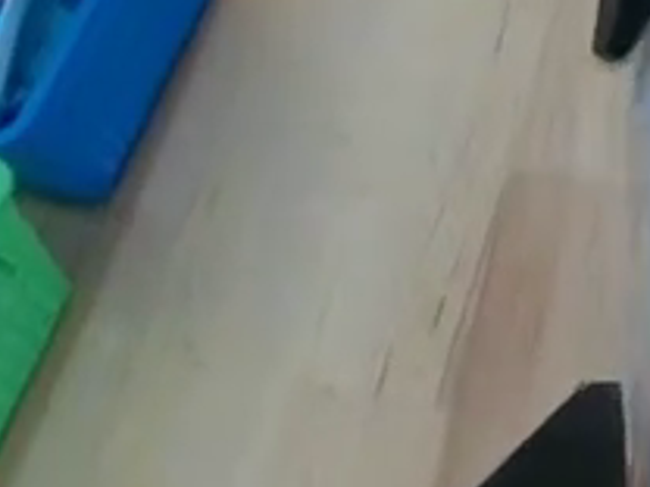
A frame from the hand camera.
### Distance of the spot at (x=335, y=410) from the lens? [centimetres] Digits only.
27.9

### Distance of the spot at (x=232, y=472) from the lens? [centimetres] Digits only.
28.1

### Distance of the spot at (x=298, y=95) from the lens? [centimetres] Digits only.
33.0

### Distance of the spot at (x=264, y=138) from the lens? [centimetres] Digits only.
32.6

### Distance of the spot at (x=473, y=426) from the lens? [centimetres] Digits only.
26.4

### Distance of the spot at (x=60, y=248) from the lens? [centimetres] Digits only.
33.1

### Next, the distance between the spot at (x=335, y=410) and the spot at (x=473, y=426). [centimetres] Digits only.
3.8

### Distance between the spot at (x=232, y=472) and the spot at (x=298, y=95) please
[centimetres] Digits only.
11.9

